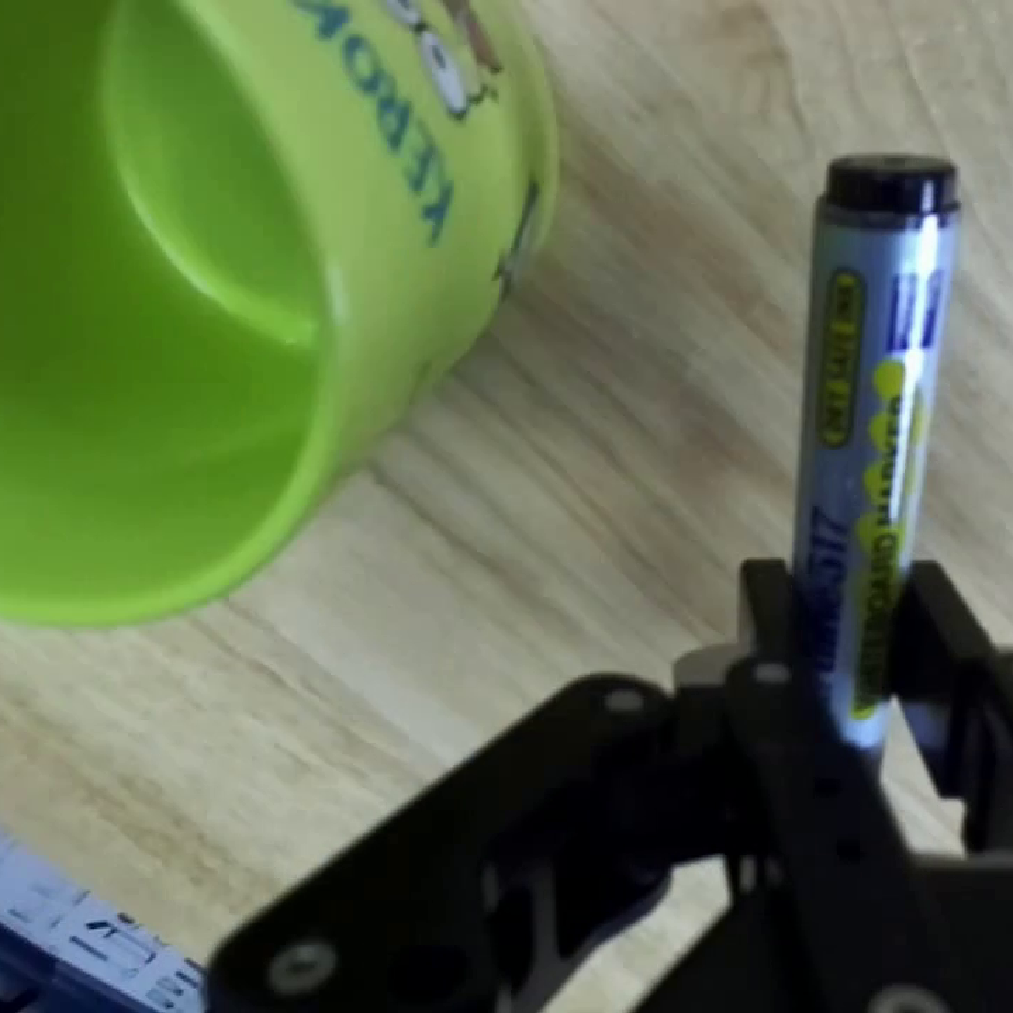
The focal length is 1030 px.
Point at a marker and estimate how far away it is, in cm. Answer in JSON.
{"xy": [875, 407], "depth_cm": 14.0}
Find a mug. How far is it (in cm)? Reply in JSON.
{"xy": [396, 266], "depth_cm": 10.5}
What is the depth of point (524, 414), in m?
0.20
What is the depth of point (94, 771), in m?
0.27
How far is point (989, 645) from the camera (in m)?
0.14
